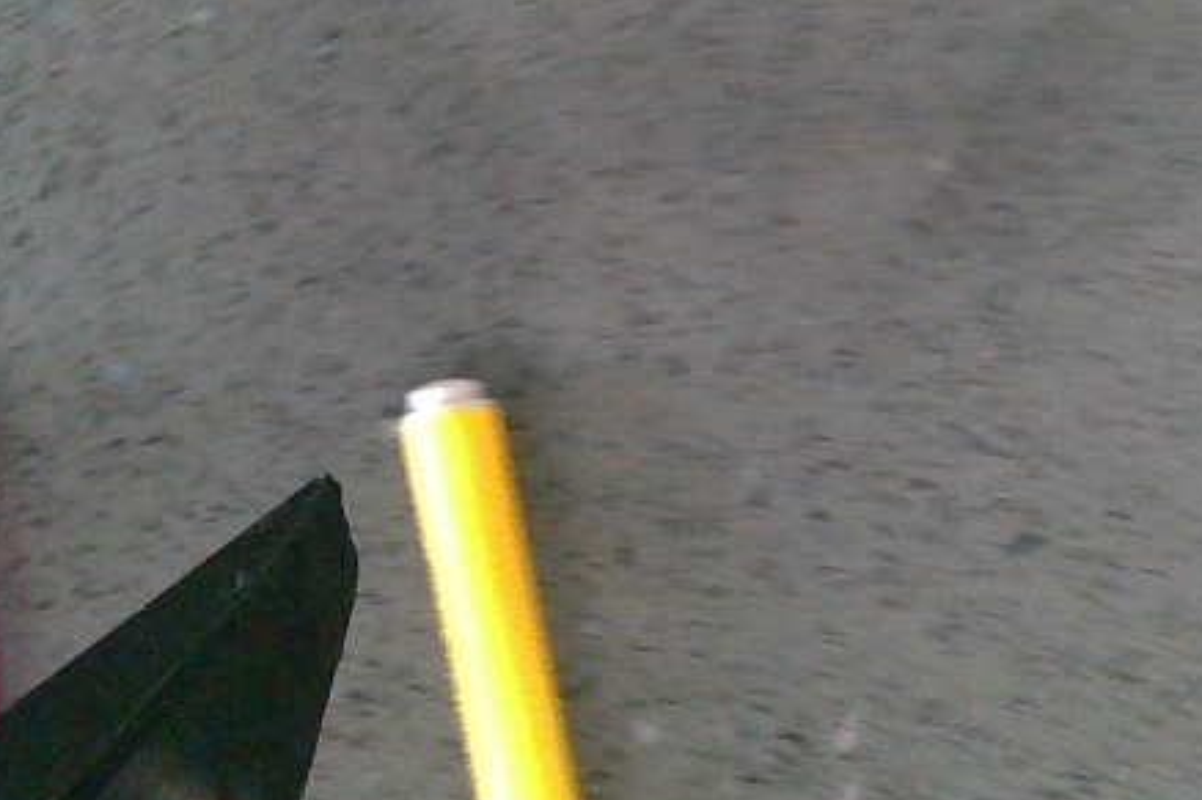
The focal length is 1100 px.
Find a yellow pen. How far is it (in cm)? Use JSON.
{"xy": [455, 430], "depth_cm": 18.8}
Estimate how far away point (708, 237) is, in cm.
20.3
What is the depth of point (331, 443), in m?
0.202
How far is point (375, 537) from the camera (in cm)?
19.8
